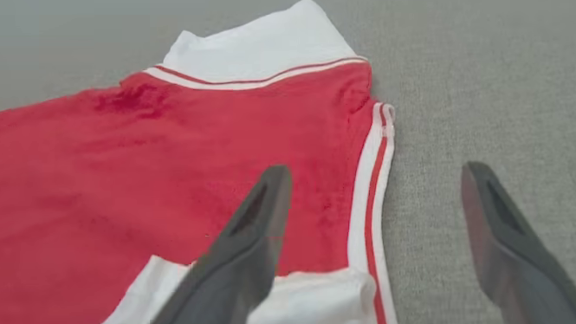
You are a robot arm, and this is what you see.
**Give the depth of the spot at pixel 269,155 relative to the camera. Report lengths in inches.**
9.6 inches

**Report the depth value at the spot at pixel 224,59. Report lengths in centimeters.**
32.8 centimeters

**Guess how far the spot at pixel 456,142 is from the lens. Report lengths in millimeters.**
211 millimeters

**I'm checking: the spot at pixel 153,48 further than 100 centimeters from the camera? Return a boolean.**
False

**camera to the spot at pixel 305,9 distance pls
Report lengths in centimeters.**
34.5 centimeters

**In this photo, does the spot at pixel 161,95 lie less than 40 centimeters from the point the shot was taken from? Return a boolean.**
True

